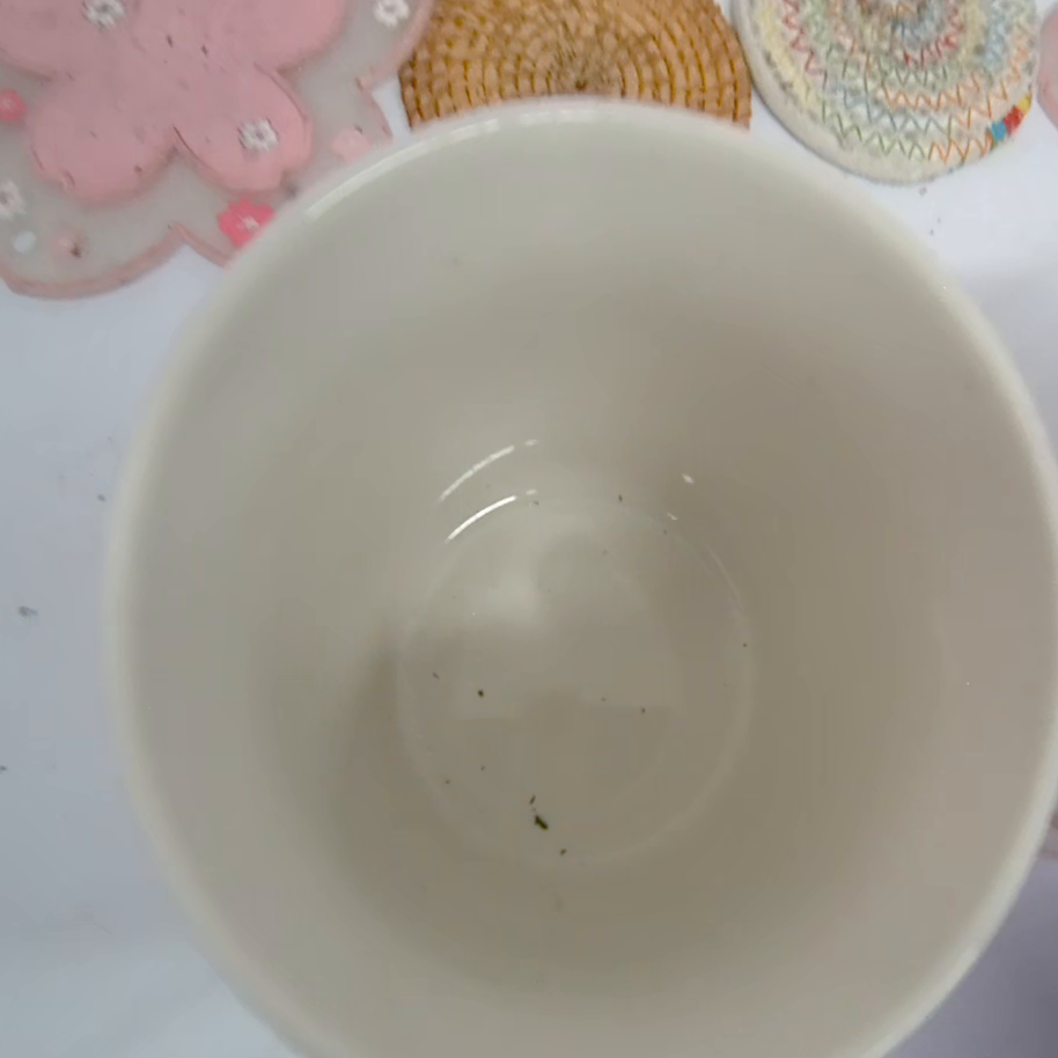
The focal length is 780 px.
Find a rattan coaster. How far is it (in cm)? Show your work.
Pixel: (572, 44)
Endpoints: (418, 43), (740, 42)
Size in the image = √((740 - 418)² + (43 - 42)²) = 322 px
Real size ≈ 10.0 cm
Depth = focal length × real size / size in the image = 780 × 10.0 / 322 = 24.2 cm
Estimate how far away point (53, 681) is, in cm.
19.5
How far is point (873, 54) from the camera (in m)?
0.254
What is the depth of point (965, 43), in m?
0.260
